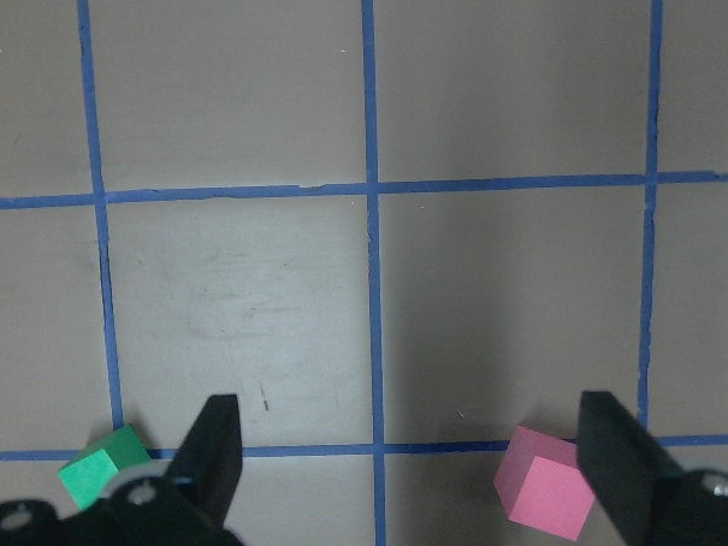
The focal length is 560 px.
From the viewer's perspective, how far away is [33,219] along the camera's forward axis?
19.35 inches

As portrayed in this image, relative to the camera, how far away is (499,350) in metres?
0.499

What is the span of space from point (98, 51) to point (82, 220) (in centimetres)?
14.4

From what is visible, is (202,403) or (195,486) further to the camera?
(202,403)

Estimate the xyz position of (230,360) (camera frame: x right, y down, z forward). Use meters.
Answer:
(-0.120, 0.078, 0.506)

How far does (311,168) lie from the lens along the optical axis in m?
0.481

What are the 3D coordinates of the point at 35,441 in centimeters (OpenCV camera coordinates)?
(-30.3, 15.6, 52.0)

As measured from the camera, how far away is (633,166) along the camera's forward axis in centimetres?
47.4

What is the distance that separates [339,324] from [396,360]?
6.0 cm

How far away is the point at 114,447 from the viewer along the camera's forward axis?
484 millimetres

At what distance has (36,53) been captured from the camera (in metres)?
0.472

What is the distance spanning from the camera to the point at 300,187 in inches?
19.01

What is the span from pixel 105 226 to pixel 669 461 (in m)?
0.483

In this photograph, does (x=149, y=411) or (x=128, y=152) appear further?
(x=149, y=411)

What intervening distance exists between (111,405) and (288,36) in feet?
1.187

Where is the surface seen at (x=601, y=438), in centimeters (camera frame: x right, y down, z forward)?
(5.5, 3.8, 13.0)

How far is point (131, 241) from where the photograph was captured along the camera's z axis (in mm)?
493

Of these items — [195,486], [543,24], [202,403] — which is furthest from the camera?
[202,403]

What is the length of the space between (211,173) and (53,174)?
13.7 centimetres

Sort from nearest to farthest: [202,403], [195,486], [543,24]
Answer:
1. [195,486]
2. [543,24]
3. [202,403]

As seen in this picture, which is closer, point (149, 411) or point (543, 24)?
point (543, 24)

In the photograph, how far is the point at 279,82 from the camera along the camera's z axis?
1.545 ft

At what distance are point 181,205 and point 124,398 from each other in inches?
7.27
